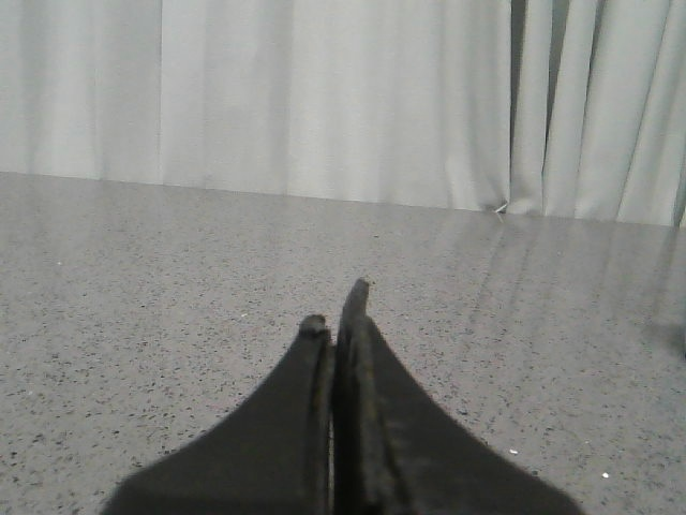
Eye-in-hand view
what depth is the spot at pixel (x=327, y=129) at 761 mm
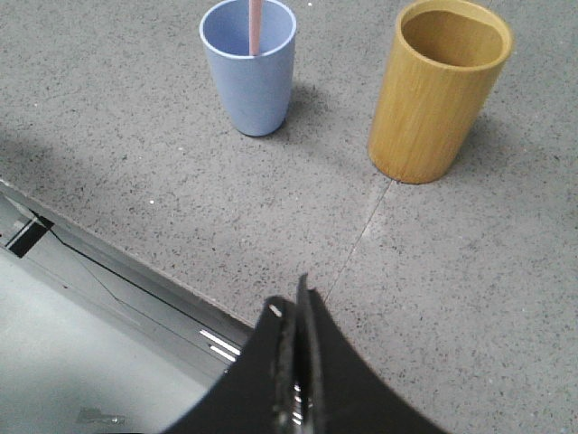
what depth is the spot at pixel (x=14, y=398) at 1124 mm
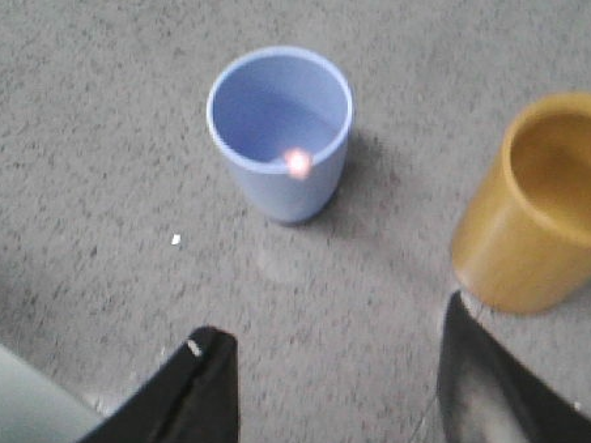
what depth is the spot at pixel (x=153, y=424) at 82 mm
